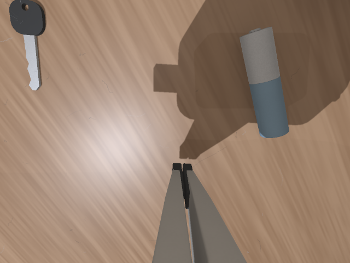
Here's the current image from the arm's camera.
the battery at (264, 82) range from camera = 0.129 meters.
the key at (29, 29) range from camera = 0.133 meters.
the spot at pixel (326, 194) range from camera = 0.172 meters.
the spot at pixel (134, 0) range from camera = 0.131 meters.
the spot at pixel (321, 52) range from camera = 0.141 meters.
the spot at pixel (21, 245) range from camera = 0.184 meters.
